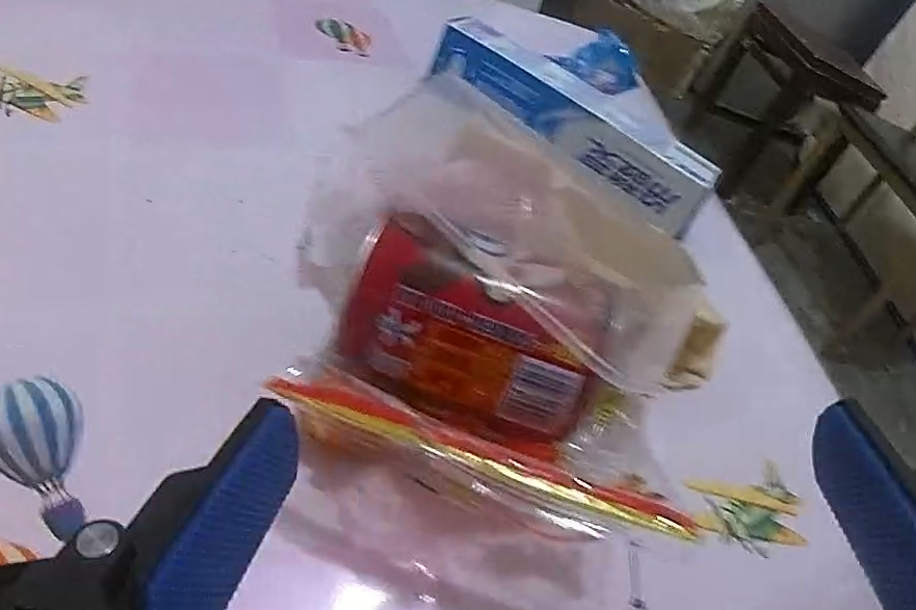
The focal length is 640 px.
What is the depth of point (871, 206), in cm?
169.1
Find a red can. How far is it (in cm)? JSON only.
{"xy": [441, 334], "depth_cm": 20.4}
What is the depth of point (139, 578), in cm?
6.3
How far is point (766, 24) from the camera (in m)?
1.516
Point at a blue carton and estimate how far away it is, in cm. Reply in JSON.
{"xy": [620, 151], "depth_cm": 39.4}
